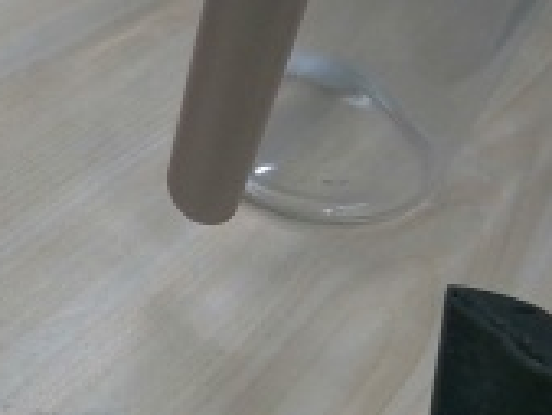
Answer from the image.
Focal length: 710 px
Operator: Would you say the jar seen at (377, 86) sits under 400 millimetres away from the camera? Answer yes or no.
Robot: Yes.
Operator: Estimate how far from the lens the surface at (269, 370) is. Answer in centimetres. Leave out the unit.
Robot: 15.7
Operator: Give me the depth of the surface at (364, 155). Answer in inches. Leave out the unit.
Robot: 7.1
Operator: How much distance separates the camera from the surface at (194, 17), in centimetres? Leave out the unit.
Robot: 25.2
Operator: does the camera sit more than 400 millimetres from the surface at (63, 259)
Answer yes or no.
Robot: No.
